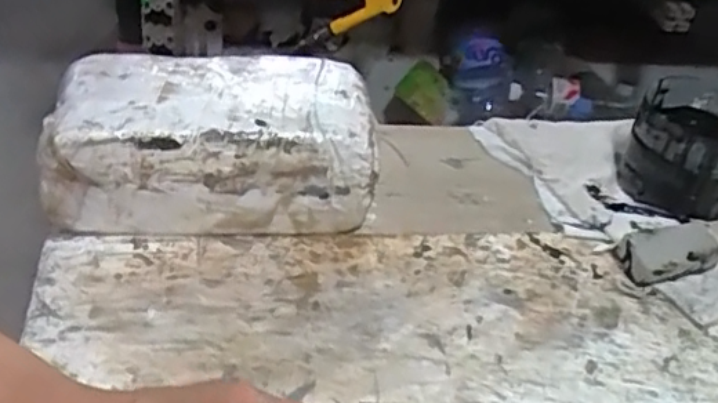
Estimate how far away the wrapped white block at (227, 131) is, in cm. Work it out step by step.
Edges: (37, 146), (376, 146)
True span ~ 27.3 cm
Span in the image = 376 - 37 = 339 px
Focal length ~ 780 px
Distance = focal length * true span / span in the image = 780 * 27.3 / 339 = 62.8 cm
